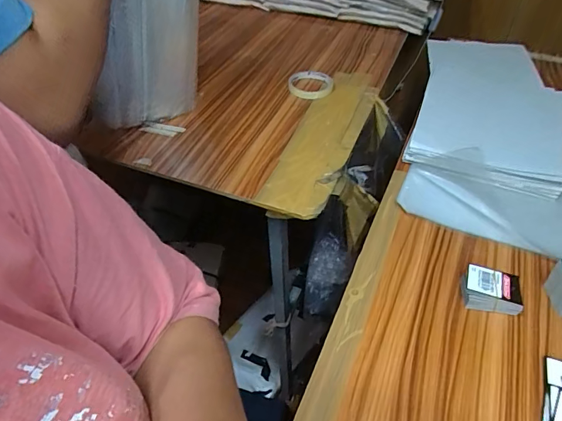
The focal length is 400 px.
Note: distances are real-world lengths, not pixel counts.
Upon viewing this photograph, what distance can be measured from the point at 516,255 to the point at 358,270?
0.612 feet

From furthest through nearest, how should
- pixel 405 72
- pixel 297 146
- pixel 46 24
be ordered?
1. pixel 405 72
2. pixel 297 146
3. pixel 46 24

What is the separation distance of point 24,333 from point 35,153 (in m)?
0.094

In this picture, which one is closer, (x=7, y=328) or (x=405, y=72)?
(x=7, y=328)

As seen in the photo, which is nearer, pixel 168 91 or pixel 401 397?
pixel 401 397

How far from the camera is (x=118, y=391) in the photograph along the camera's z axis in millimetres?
229

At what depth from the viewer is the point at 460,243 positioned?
0.484m

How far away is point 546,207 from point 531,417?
287 millimetres

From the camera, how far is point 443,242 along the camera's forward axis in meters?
0.486

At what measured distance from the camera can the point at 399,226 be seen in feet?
1.668

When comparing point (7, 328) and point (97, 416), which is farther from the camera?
point (97, 416)

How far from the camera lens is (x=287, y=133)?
671mm

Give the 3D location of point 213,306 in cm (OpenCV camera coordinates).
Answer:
(-5.8, 8.4, 34.5)

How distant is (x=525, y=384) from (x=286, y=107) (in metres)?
0.540

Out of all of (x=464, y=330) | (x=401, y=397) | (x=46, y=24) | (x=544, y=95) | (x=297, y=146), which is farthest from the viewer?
(x=544, y=95)

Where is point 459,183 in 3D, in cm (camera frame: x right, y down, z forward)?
(24.6, -3.8, 54.7)

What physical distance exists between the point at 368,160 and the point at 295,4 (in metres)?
0.500

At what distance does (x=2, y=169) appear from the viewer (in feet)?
0.615

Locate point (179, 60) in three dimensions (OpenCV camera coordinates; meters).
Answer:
(-0.163, -0.240, 0.636)

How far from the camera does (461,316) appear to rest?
0.417 meters

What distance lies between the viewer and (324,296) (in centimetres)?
70.7

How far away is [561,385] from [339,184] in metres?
0.331

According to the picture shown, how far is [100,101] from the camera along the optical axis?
0.618m
